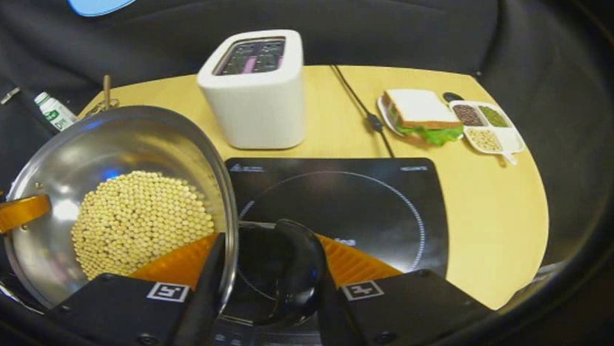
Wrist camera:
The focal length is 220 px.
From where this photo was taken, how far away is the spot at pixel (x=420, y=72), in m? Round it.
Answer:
Approximately 0.47 m
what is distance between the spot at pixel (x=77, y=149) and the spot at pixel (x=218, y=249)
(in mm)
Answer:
Approximately 218 mm
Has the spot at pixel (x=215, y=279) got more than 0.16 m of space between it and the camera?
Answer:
No
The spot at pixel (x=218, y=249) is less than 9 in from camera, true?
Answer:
Yes
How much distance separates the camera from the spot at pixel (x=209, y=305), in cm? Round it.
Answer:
Approximately 7 cm
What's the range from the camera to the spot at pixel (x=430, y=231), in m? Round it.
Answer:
Approximately 0.21 m
